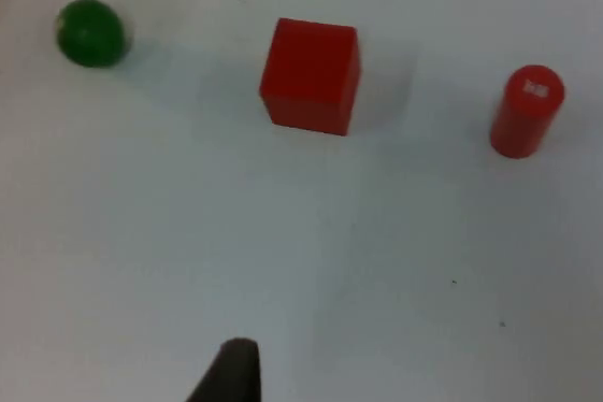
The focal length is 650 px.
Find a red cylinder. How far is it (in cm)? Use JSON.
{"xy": [528, 111], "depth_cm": 33.7}
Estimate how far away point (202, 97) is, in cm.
43.9
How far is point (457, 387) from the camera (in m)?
0.36
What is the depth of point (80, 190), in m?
0.43
